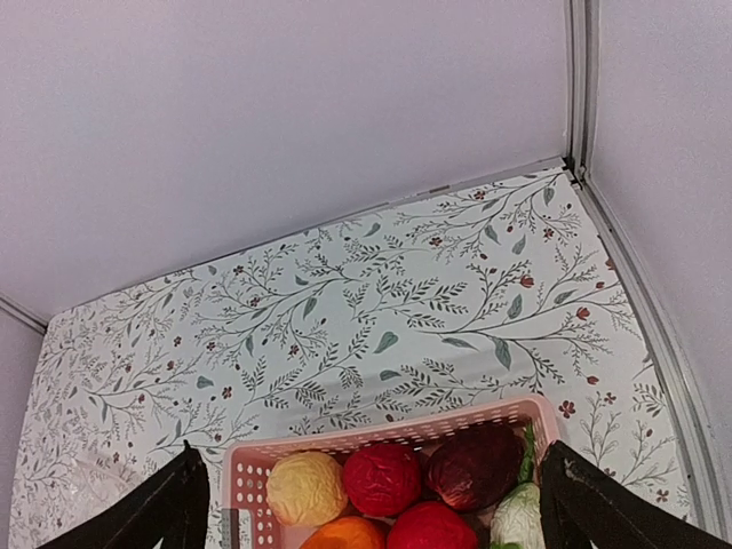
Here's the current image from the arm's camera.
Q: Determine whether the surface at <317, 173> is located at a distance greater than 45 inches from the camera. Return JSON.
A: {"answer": false}
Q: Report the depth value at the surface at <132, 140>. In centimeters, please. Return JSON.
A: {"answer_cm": 42.6}
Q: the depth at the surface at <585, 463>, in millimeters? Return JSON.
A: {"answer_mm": 74}
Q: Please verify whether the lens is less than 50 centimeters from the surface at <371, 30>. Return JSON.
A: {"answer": true}
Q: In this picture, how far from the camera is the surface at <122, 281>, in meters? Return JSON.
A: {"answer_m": 0.655}
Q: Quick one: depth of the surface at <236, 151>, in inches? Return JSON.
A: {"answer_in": 18.4}
